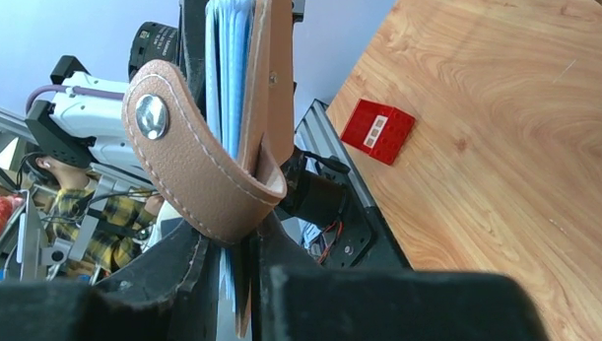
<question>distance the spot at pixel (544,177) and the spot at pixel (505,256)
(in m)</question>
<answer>0.066</answer>
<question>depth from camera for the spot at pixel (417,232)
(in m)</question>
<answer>0.437</answer>
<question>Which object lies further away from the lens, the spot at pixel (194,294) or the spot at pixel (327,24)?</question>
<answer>spot at pixel (327,24)</answer>
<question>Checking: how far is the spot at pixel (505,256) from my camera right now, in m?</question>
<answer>0.341</answer>
